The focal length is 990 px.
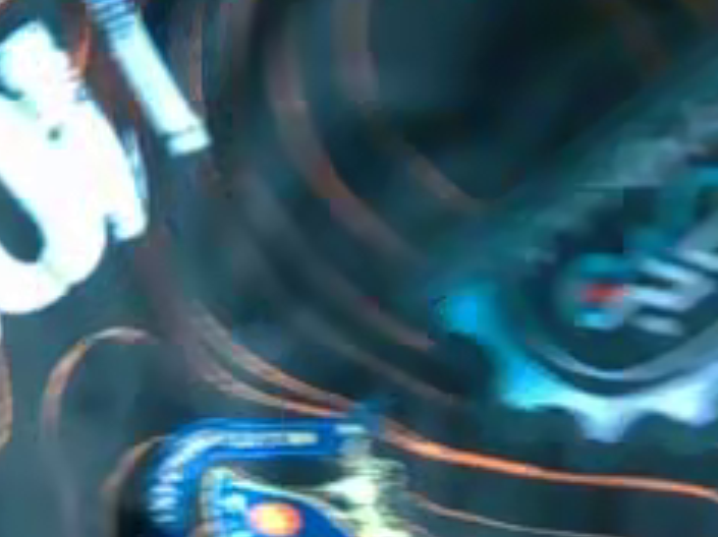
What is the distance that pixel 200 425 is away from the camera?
16.0 cm

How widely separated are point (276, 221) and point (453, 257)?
2.7 centimetres

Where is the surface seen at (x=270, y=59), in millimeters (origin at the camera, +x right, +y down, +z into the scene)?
(-13, -30, 148)

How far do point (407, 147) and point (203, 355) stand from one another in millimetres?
45

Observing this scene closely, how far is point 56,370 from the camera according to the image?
16.1 cm

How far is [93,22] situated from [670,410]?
0.346 feet

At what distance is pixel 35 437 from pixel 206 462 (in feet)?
0.100

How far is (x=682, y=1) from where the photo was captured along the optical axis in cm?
14.6

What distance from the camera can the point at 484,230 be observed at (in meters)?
0.152

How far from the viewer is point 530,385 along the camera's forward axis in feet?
0.515

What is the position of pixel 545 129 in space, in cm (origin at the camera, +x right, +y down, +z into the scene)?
(2.6, -2.0, 14.9)

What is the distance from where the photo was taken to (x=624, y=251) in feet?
0.501

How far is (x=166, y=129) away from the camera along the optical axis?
0.150m

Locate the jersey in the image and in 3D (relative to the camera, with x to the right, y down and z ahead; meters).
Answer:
[539, 172], at (0.025, -0.014, 0.150)

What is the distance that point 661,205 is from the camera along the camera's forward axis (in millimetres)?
151
